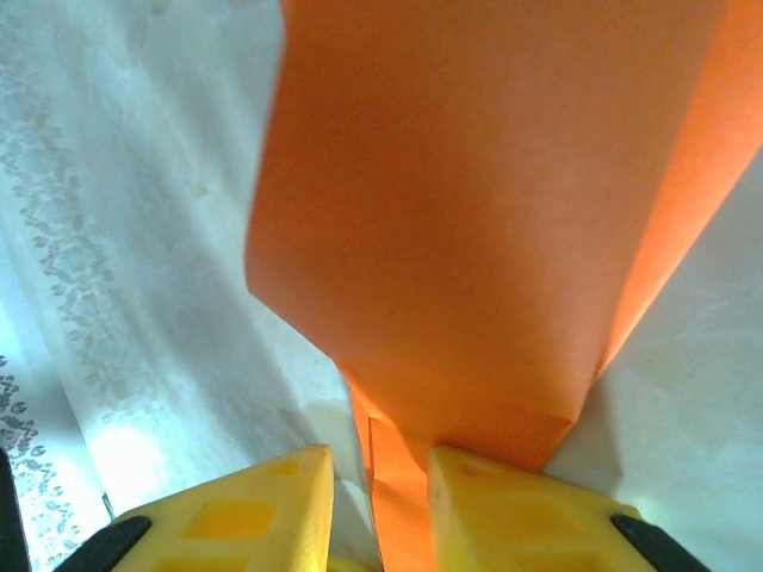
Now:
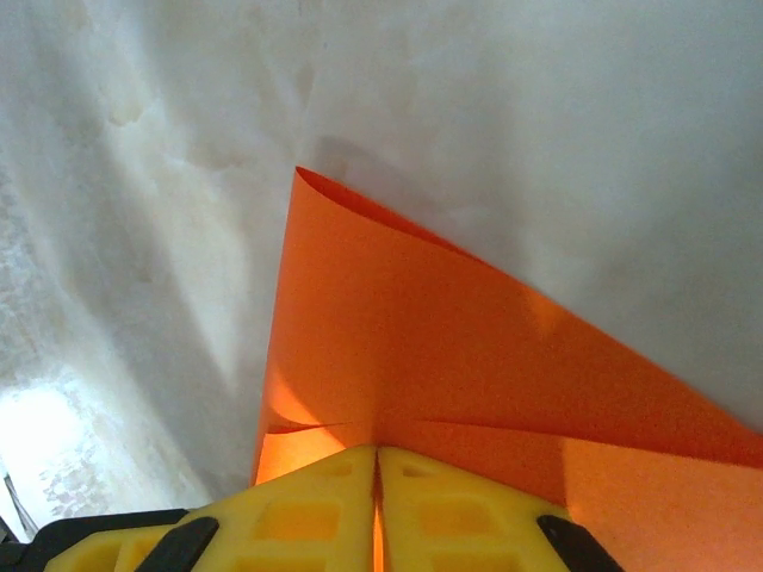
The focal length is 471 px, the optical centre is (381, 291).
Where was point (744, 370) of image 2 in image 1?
out of view
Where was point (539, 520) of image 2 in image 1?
on the gripper
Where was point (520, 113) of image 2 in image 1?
out of view
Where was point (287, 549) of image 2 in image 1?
on the gripper
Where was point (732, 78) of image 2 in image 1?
out of view
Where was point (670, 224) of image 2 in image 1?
out of view
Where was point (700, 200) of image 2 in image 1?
out of view
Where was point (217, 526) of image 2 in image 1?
on the gripper
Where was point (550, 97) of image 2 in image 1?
out of view
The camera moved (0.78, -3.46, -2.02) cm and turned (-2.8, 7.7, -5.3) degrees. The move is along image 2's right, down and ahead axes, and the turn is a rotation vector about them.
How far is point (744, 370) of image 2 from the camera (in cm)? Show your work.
In image 1: out of view, so can't triangulate
Depth by eye ≈ 5.0 cm
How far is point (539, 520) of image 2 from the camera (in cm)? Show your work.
In image 1: it moves with the camera, so can't triangulate
Depth by eye ≈ 6.2 cm
